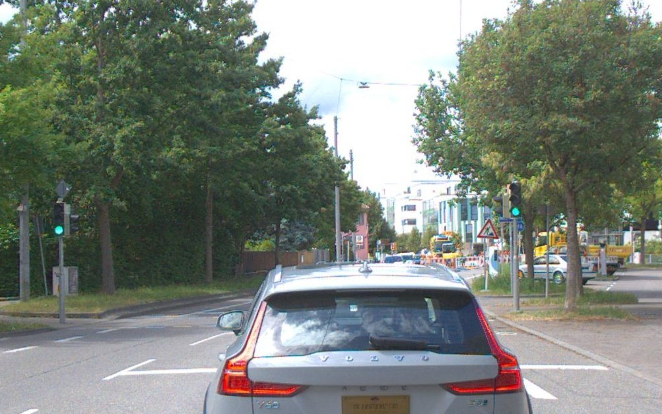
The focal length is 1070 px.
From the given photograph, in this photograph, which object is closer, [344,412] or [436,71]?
[344,412]

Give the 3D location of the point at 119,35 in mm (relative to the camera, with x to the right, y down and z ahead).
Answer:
(-7298, -5637, 36827)

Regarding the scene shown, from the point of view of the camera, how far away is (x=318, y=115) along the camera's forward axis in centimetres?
5029

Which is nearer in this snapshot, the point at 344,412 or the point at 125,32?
the point at 344,412

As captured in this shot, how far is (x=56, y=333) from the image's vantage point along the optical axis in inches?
1051

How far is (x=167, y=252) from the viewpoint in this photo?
53500mm

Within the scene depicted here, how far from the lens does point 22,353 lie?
20097 millimetres

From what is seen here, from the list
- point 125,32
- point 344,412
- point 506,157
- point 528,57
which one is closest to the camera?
point 344,412

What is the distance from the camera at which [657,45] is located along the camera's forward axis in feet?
75.1

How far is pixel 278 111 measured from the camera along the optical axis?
49.0m

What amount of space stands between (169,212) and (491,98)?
31816 mm

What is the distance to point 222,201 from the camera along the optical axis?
53159 millimetres

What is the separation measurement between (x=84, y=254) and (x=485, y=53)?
86.4ft

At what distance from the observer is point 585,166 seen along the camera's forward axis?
25359mm

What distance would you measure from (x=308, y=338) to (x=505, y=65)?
18097 millimetres

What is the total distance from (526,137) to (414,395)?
18781 mm

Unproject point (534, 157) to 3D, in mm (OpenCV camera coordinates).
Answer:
(5129, -1185, 27073)

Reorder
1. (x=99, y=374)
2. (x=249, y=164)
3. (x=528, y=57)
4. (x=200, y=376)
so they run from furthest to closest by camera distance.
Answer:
(x=249, y=164), (x=528, y=57), (x=99, y=374), (x=200, y=376)

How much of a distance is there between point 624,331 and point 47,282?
95.7 ft

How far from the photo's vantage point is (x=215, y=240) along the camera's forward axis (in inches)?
2353

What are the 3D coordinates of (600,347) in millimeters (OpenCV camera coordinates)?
(4389, 2193, 17438)

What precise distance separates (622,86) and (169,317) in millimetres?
16249

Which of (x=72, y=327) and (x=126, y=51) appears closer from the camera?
(x=72, y=327)
